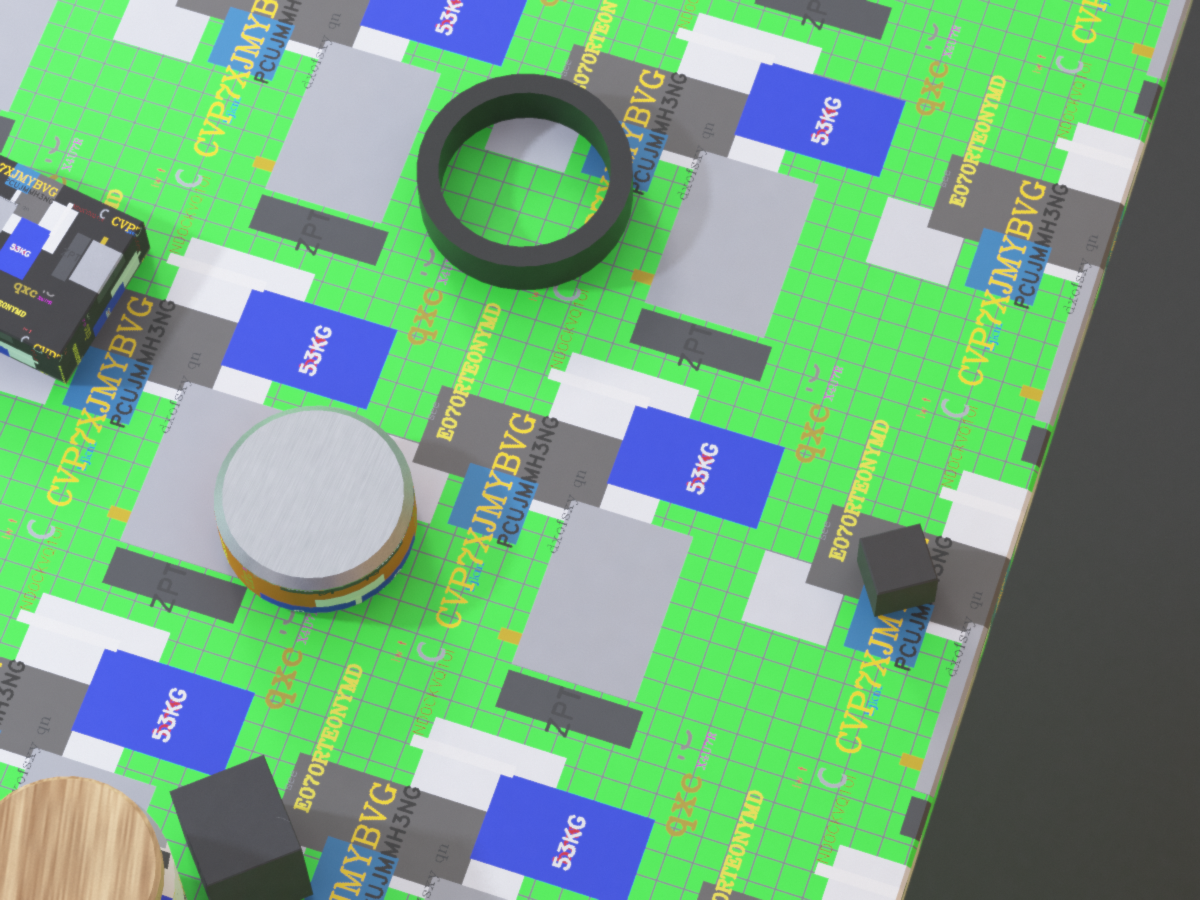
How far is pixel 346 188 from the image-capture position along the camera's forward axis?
186.9 centimetres

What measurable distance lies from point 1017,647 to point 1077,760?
0.08 meters

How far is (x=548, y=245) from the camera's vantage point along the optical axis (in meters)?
1.83

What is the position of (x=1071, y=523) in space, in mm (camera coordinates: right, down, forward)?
(297, 46, 2640)

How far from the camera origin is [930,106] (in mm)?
1881

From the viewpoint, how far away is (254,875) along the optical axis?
1688 mm

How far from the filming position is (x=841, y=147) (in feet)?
6.15

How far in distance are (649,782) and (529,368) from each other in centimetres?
19.8

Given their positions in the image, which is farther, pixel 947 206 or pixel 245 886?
pixel 947 206

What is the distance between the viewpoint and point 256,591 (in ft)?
5.85

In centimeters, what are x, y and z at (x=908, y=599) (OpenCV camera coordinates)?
(13.1, 6.3, 177.5)

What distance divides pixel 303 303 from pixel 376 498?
119 millimetres

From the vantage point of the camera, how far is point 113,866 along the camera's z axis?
161.9 cm

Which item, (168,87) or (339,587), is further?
(168,87)

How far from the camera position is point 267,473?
177.6 cm

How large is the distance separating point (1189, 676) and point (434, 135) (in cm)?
91.0
